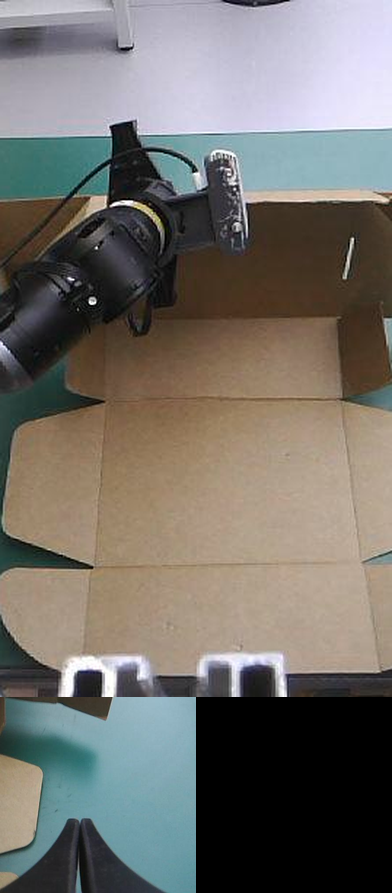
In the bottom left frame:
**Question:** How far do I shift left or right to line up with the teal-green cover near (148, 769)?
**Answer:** Right: 117 mm

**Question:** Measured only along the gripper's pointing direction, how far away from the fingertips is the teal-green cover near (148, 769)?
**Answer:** 244 mm

